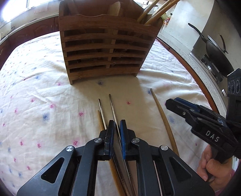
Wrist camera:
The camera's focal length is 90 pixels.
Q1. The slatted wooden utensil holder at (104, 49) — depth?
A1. About 0.121 m

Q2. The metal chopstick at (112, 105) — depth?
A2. About 0.143 m

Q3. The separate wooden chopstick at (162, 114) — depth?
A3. About 0.155 m

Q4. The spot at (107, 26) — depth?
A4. About 0.089 m

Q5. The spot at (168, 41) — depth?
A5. About 0.375 m

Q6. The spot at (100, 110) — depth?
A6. About 0.135 m

